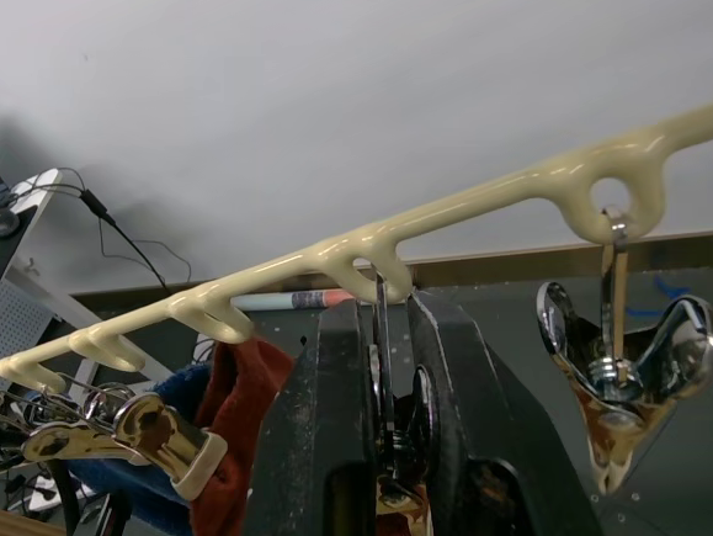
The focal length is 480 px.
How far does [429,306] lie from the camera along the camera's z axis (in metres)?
0.087

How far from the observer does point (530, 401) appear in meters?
0.067

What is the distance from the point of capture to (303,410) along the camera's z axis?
6.5cm

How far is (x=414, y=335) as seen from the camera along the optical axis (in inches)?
3.54

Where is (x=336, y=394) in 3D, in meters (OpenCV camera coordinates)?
(-0.003, 0.017, 0.066)

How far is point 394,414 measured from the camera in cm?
8.3

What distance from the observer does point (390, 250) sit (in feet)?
0.307

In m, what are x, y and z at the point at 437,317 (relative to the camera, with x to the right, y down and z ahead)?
(0.014, 0.008, 0.083)

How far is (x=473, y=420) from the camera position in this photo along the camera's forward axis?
6.2cm

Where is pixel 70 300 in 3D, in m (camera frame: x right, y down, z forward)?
(-0.592, 0.066, 0.976)

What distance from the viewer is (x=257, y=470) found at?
60 mm

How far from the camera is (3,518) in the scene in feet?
1.450
